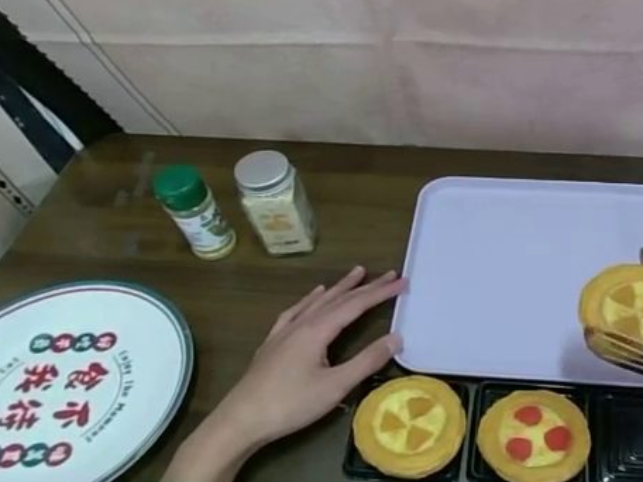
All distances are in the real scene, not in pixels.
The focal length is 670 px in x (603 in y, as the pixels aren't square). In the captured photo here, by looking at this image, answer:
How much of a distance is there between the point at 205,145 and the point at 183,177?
0.181 meters

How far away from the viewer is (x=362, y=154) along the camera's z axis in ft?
2.276

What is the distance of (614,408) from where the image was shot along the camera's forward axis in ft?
1.497

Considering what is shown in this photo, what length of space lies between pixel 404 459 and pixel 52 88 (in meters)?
0.507

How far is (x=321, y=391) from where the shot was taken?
0.482 meters

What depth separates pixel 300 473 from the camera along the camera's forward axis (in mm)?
488

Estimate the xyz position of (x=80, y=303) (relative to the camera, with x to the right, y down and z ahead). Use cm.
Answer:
(-19.2, 5.6, 62.2)

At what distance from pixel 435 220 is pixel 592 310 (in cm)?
21.3

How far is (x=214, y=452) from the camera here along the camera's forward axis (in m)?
0.448

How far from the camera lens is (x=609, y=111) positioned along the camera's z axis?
558 mm

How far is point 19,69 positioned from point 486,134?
42.7cm

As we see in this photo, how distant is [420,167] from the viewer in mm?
664

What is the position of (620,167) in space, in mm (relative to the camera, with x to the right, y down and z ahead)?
(293, -80, 617)

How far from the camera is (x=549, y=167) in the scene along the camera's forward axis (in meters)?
0.633

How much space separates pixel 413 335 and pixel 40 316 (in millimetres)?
306

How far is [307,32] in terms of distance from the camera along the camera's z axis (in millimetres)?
548

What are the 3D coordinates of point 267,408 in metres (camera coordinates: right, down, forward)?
(-0.032, 0.118, 0.460)
